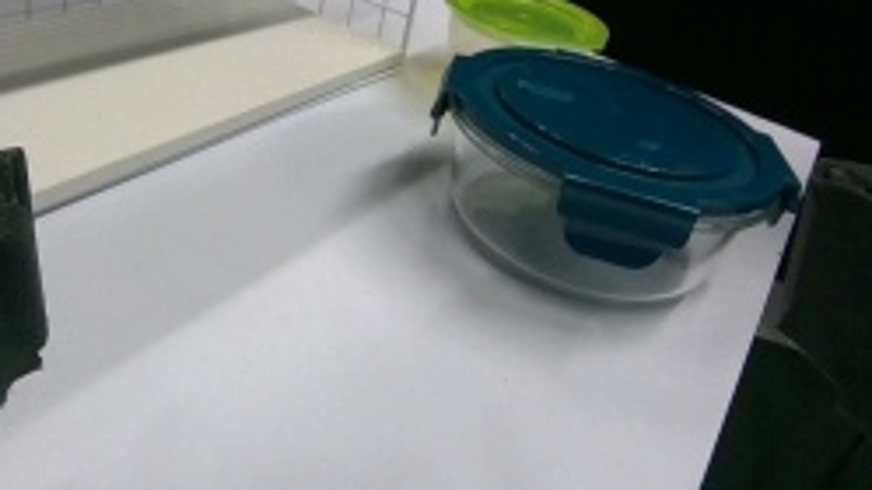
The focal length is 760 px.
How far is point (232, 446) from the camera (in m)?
0.231
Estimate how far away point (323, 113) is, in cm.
44.0
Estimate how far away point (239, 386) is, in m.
0.251
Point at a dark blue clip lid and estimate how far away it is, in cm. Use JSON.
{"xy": [604, 155], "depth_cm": 30.7}
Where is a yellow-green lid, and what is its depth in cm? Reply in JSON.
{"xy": [520, 12], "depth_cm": 50.2}
